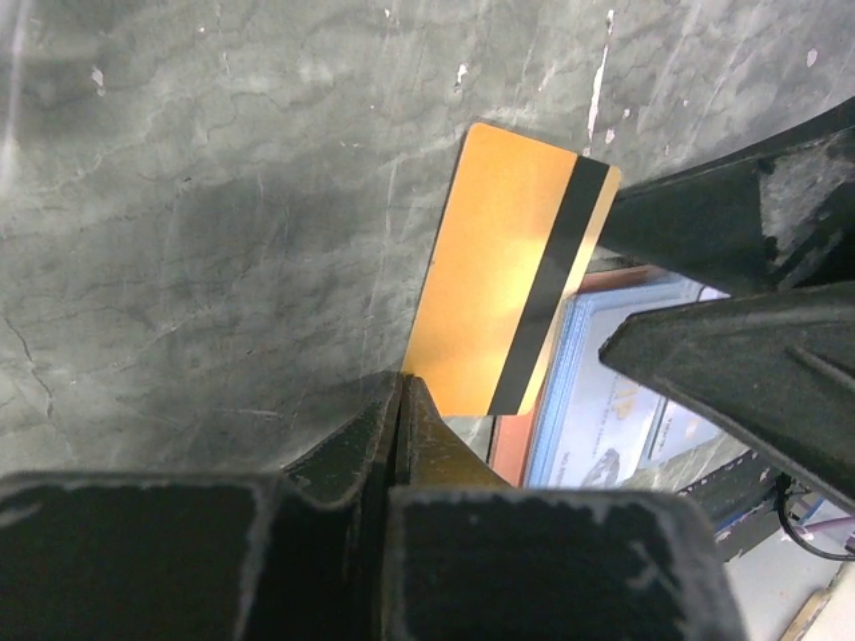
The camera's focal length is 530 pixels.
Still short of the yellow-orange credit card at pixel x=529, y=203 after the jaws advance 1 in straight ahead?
Yes
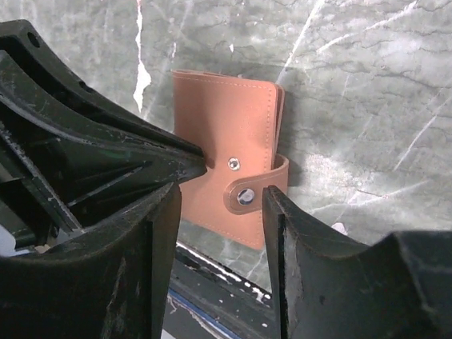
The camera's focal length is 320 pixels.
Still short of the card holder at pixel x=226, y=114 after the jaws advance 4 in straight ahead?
No
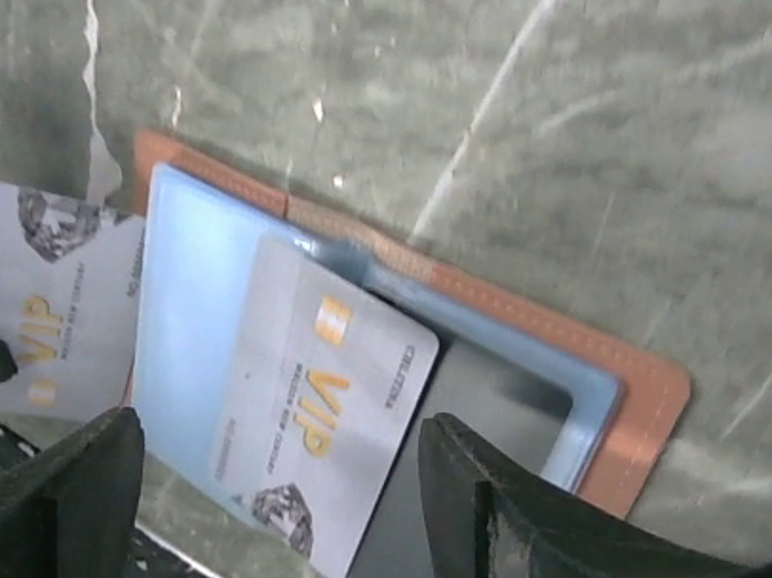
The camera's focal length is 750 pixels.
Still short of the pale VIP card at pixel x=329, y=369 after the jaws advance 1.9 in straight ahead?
No
